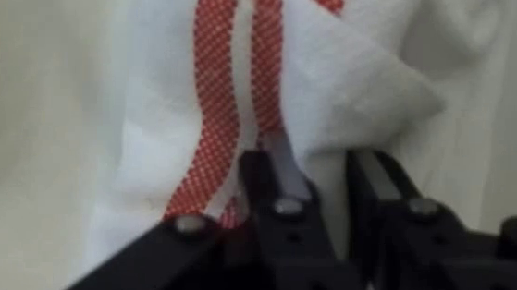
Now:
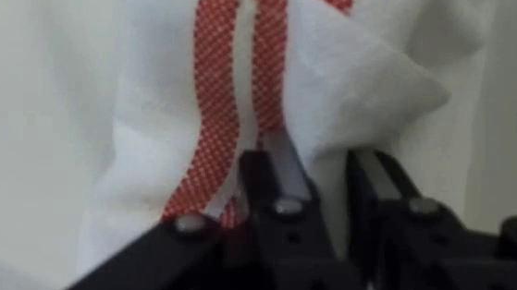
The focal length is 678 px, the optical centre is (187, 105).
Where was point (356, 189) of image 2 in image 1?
on the gripper
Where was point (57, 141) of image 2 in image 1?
hidden
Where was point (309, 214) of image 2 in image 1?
on the gripper
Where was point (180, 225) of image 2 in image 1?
on the gripper
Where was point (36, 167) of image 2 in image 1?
hidden
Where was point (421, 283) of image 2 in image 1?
on the gripper
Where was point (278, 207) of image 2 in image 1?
on the gripper
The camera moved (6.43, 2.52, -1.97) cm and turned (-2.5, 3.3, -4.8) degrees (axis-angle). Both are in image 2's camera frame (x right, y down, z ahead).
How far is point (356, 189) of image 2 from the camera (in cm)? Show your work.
In image 1: it moves with the camera, so can't triangulate
Depth ~ 14.9 cm
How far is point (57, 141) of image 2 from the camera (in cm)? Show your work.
In image 1: hidden, so can't triangulate
Depth ~ 22.0 cm
